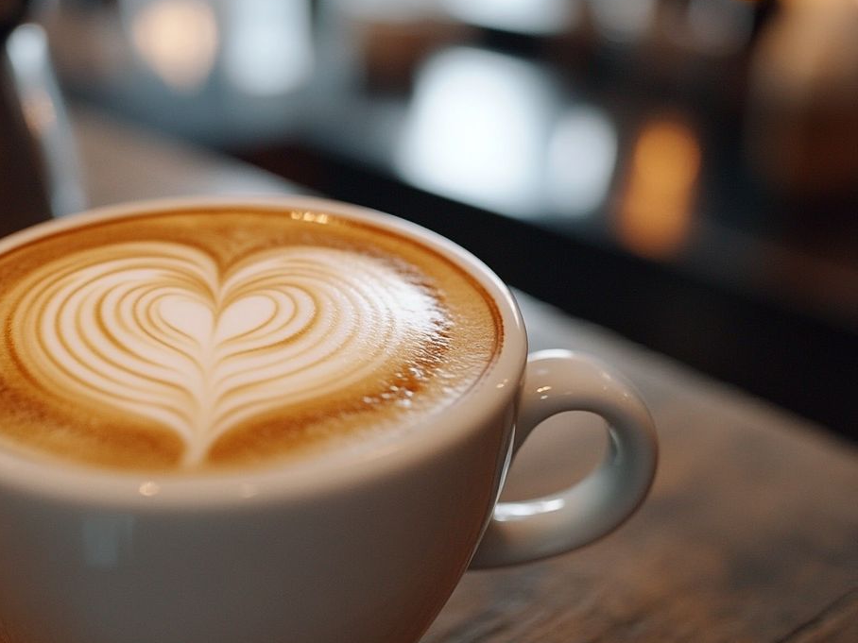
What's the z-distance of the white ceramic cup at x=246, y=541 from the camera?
About 25 centimetres
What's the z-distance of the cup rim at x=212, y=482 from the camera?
About 25 centimetres
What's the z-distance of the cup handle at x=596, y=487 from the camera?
About 31 centimetres
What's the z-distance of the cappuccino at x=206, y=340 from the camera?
About 29 centimetres
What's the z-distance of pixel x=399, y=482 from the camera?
About 25 centimetres
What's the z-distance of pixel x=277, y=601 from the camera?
About 26 centimetres
